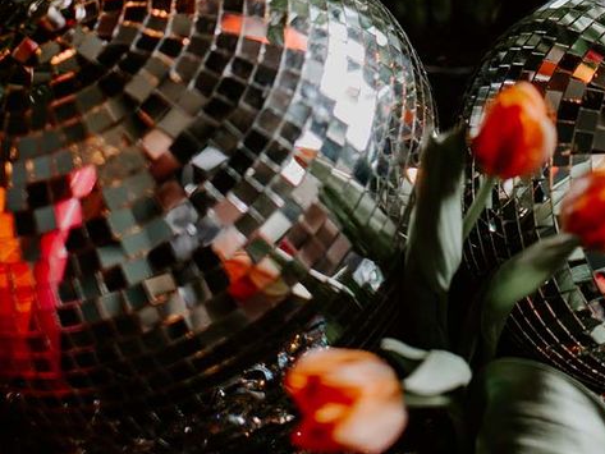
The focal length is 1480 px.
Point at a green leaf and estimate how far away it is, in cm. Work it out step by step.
Pixel: (436, 234)
Endpoints: (424, 342), (449, 132)
Apparent size = sqrt((449 - 424)^2 + (342 - 132)^2) = 211 px
Real size ≈ 9.4 cm
Distance from the camera = focal length * real size / apparent size = 1480 * 9.4 / 211 = 65.9 cm
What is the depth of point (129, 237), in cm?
64.3
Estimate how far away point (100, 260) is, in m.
0.643
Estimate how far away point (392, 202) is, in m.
0.697
